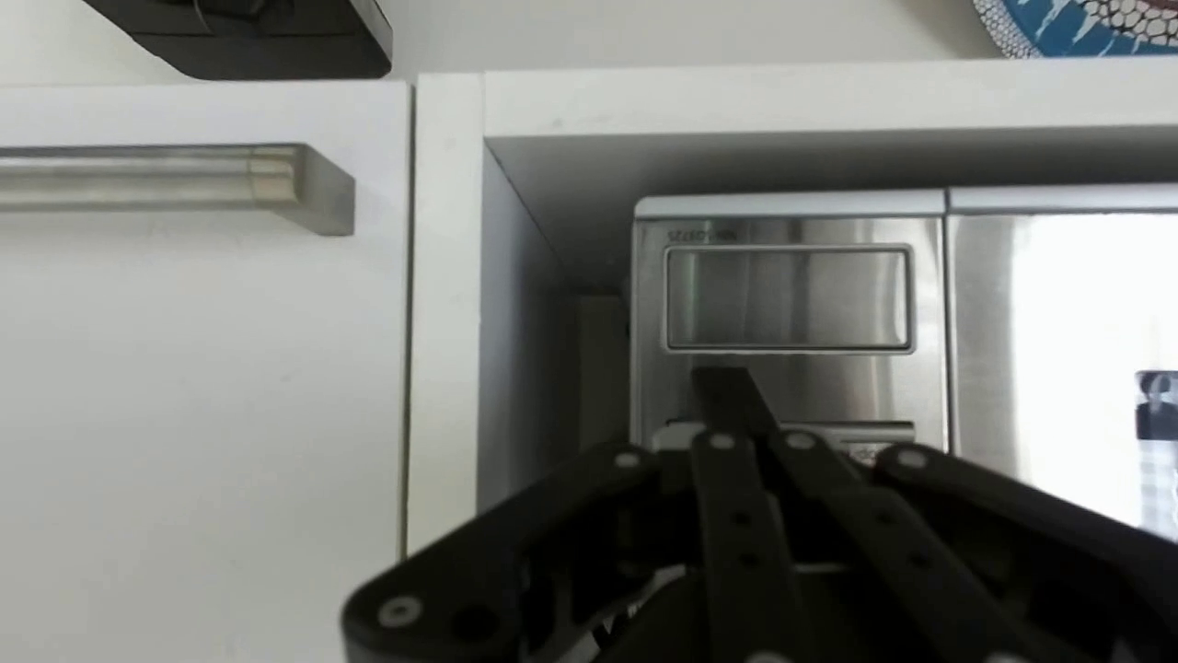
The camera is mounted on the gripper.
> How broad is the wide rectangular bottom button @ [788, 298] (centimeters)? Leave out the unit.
3.1
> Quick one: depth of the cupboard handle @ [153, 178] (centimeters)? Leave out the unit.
15.7
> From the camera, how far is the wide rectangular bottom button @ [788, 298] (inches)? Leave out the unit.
7.5
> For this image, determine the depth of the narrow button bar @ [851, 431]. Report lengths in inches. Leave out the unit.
7.4
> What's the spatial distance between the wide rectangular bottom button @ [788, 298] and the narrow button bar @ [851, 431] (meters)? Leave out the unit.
0.041
